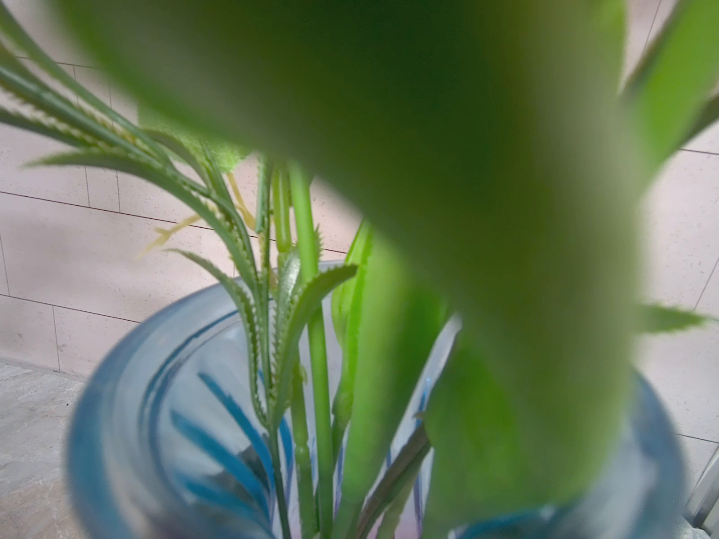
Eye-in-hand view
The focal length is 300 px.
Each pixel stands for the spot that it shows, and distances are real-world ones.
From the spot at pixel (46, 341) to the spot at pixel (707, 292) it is 70 cm.
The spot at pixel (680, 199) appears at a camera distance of 27 cm.
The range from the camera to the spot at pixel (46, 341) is 35 cm.
